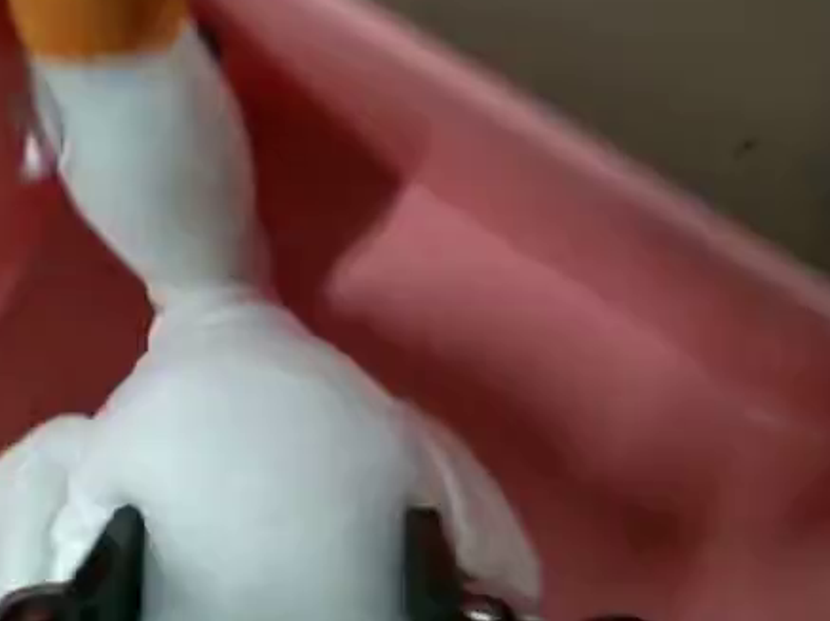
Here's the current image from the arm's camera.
What do the fingertips have to move, sideways, up/down and forward/back, to reach the white goose doll located at (215,483), in mm? left 11 / up 20 / back 20
